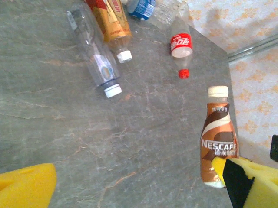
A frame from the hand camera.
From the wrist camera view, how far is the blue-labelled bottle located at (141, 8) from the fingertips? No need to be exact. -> 43 cm.
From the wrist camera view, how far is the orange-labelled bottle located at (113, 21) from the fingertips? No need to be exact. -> 32 cm.
